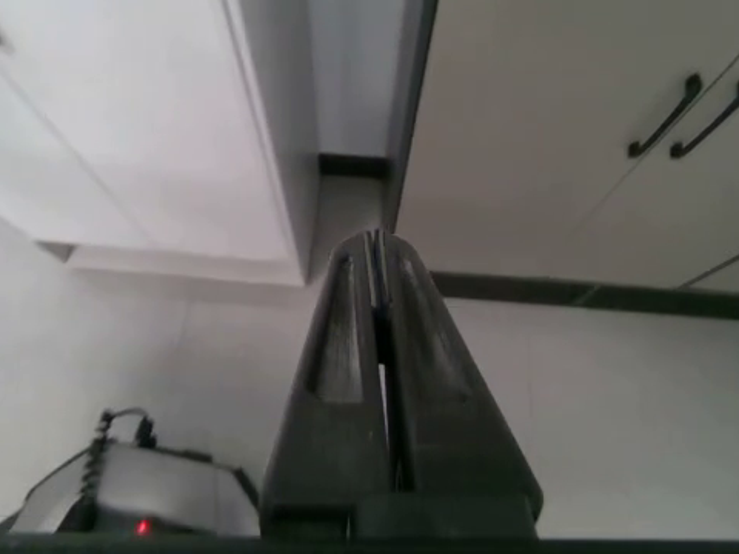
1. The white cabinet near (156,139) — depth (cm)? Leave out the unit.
66.9
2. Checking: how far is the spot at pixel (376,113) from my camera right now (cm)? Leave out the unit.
112.1
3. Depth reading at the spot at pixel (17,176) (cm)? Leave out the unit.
79.3
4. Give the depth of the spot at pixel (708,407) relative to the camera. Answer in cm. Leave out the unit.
118.5
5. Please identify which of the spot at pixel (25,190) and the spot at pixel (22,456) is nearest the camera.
spot at pixel (25,190)
